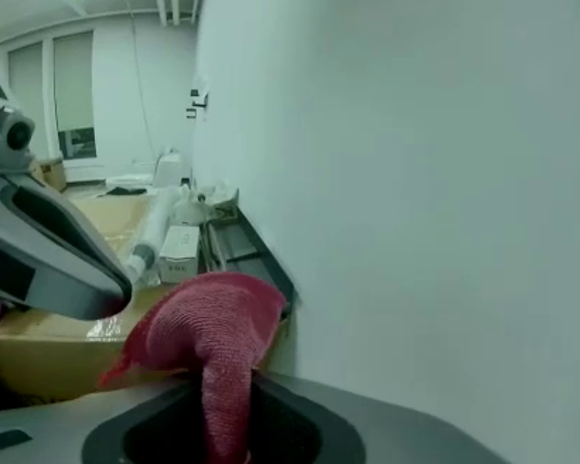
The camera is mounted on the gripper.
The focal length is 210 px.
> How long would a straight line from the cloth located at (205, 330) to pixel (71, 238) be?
about 3.8 inches
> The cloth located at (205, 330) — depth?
about 3.2 inches
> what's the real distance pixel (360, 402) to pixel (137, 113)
about 155.9 inches
